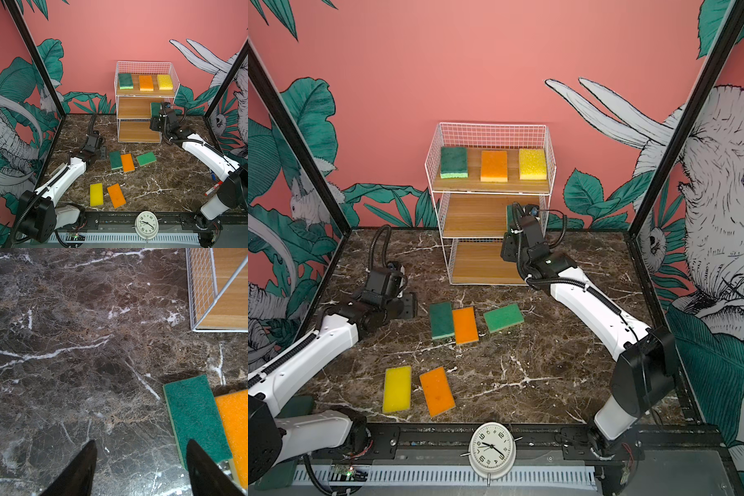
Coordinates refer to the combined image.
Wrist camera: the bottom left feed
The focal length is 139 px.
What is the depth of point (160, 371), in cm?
24.2
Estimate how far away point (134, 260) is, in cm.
29.4
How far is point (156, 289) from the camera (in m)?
0.279
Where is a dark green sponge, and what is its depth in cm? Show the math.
Pixel: (193, 415)
Endpoints: (172, 428), (220, 416)
Apparent size = sqrt((220 - 172)^2 + (428 - 416)^2) = 49 px
Actual size: about 7.4 cm
Depth = focal length * actual size / apparent size = 139 * 7.4 / 49 = 21.0 cm
